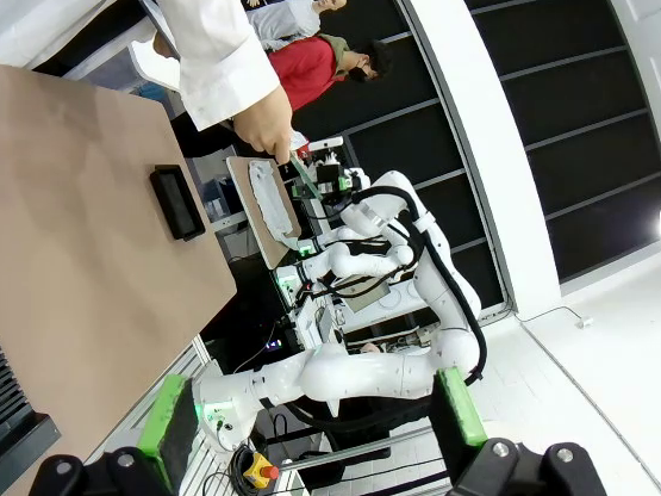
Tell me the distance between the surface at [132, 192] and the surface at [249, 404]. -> 59 cm
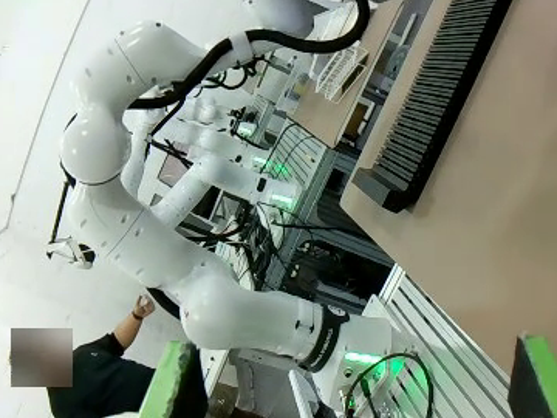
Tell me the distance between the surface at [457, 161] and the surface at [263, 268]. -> 144 cm
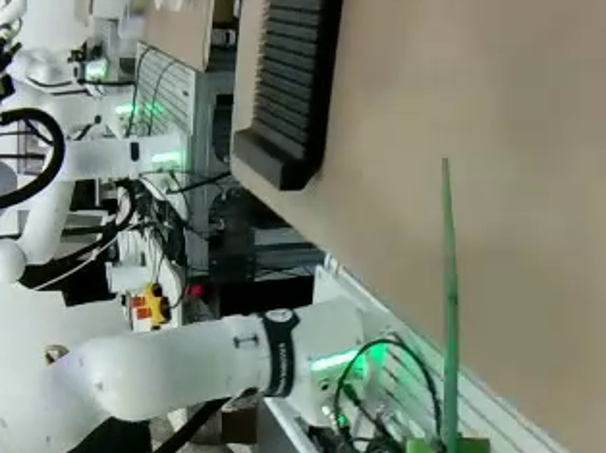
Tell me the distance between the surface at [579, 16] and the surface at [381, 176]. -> 28 cm
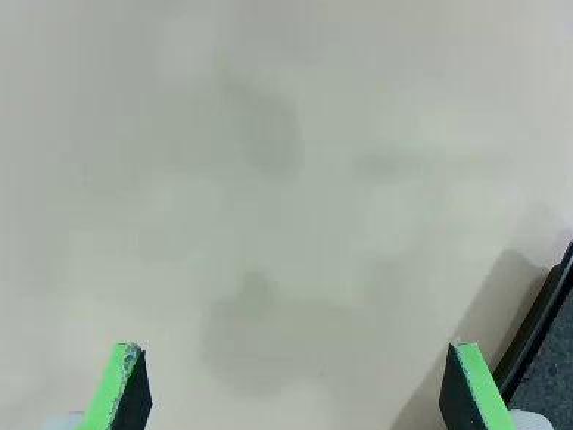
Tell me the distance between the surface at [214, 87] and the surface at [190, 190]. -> 5 cm
